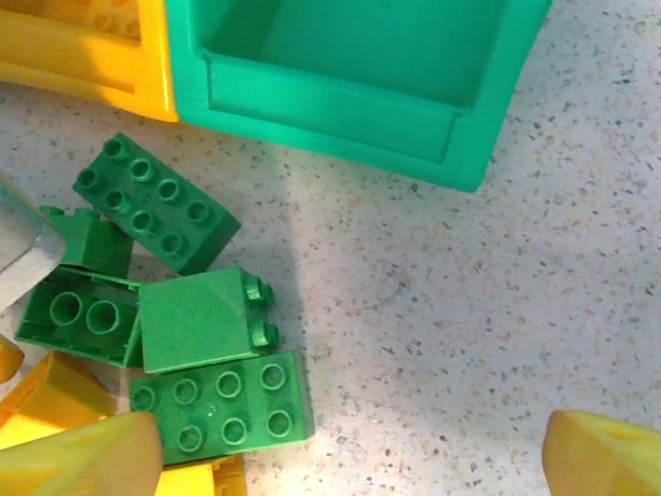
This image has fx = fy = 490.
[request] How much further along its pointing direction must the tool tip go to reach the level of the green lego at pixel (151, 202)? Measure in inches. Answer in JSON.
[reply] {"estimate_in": 4.6}
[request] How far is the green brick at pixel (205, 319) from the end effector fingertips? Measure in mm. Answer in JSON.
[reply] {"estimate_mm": 92}
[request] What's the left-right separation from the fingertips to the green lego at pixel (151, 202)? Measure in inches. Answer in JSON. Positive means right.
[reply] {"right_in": -3.1}
